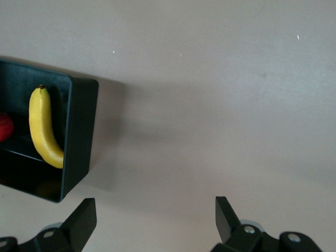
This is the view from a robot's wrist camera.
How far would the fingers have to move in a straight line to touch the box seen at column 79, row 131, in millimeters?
275
